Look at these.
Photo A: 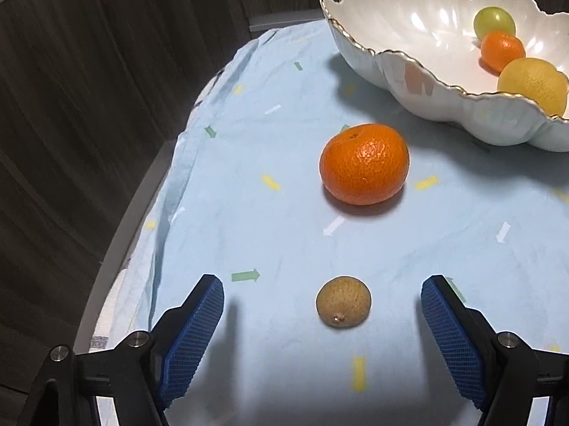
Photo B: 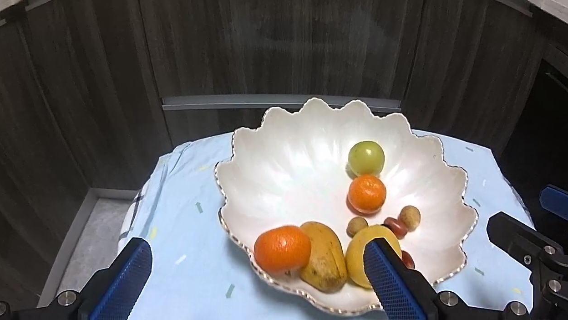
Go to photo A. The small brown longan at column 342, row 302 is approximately 2.3 cm in width.
